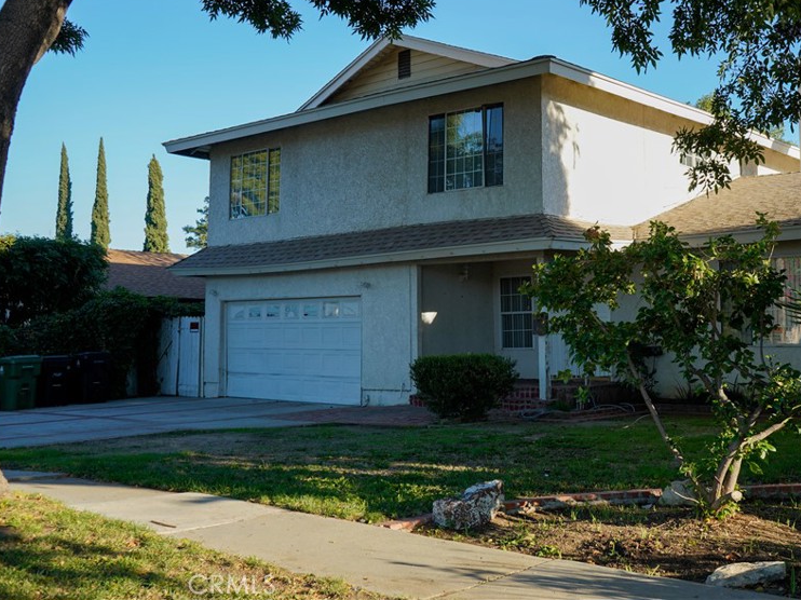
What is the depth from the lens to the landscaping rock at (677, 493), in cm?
786.3
